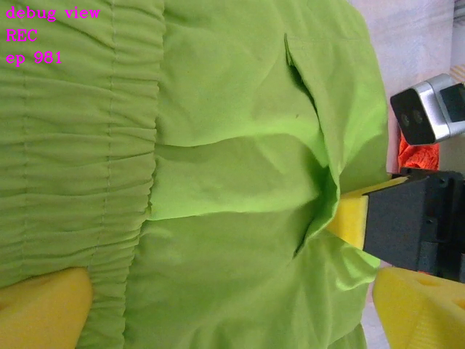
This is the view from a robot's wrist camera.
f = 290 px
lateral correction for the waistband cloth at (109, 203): Left 4.1 centimetres
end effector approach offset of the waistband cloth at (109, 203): 1.5 centimetres
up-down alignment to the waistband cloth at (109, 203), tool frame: Up 2.1 centimetres
